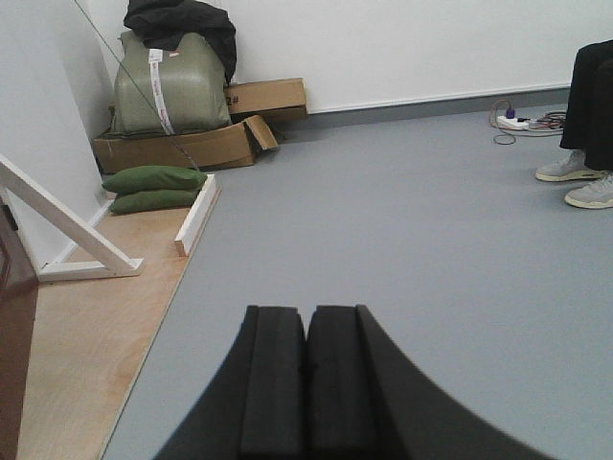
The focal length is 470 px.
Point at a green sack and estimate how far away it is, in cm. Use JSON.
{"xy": [141, 177], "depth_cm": 224.0}
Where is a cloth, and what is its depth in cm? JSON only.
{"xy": [588, 126], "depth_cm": 191.7}
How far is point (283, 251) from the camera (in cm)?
185.1
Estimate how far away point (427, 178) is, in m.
2.28
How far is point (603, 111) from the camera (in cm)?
175.5
